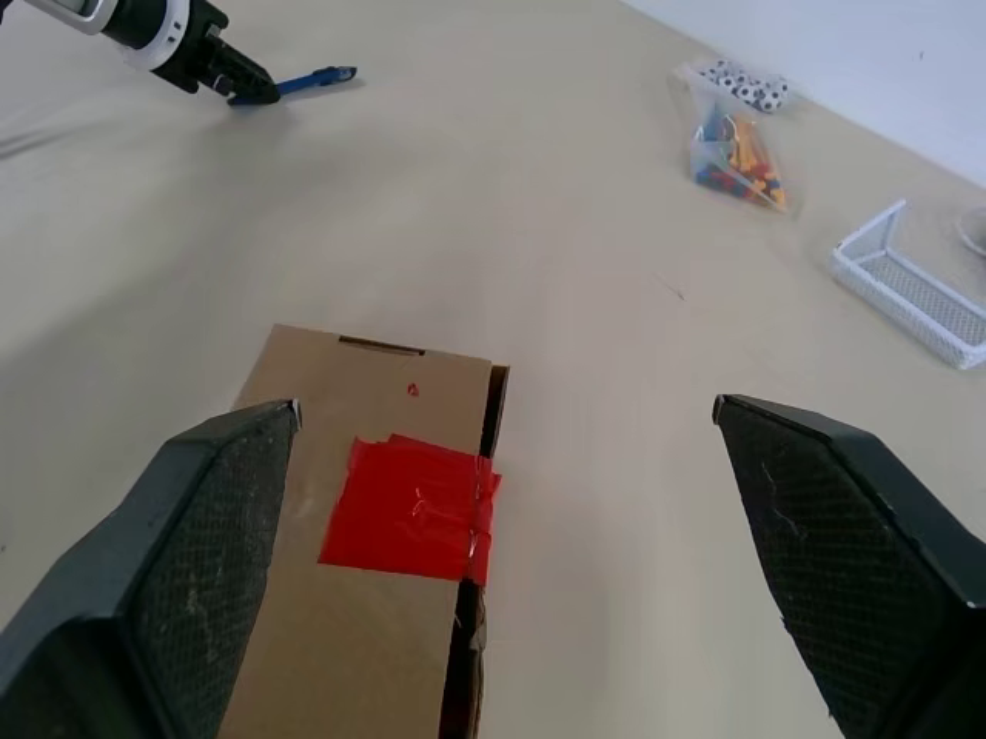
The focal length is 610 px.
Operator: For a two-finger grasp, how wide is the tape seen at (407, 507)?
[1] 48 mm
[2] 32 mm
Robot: [1]
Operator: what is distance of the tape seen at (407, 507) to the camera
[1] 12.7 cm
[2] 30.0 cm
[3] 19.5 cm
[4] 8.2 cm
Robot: [3]
